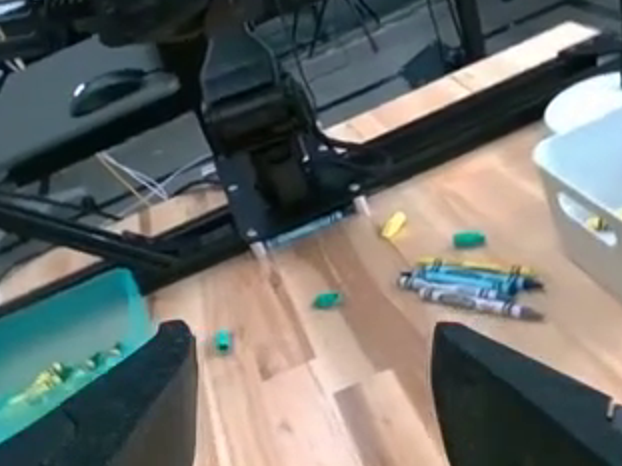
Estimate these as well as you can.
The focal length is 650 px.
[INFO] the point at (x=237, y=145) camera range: 0.60 metres
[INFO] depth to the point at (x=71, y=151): 0.96 metres
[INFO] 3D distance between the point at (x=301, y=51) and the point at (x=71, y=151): 2.88 metres
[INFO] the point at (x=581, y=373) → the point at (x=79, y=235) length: 0.43 metres
